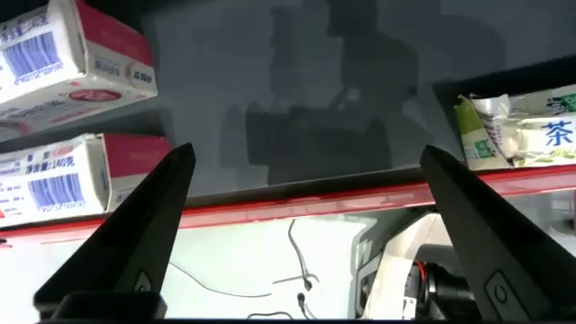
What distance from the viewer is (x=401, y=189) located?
18.2cm

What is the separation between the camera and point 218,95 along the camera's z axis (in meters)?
0.204

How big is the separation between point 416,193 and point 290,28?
13.2 cm

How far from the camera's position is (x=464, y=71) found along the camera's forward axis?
17.2 centimetres

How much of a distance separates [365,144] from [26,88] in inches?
7.79

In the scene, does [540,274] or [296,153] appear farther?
[296,153]

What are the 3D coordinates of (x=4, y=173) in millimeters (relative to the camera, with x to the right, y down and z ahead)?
(-166, 2, 170)

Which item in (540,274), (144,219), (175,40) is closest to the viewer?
(540,274)

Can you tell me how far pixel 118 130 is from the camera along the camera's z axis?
22.3 cm

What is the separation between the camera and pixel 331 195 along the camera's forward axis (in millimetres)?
194

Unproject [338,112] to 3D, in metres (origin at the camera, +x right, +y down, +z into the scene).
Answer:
(0.031, -0.035, 0.188)

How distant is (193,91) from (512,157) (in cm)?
19.3

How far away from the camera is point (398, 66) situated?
0.589 ft

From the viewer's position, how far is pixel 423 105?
17.8cm

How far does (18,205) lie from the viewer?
16.8cm

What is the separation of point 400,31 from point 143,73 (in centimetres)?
17.0

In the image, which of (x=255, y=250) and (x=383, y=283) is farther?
(x=255, y=250)

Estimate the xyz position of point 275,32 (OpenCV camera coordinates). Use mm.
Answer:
(-9, -90, 194)

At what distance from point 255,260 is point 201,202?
99.6 cm

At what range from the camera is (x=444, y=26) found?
0.569 feet

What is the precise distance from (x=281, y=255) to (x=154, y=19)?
1021 millimetres

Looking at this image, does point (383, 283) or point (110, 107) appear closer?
point (110, 107)

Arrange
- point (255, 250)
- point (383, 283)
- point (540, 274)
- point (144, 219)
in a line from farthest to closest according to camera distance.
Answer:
point (255, 250)
point (383, 283)
point (144, 219)
point (540, 274)
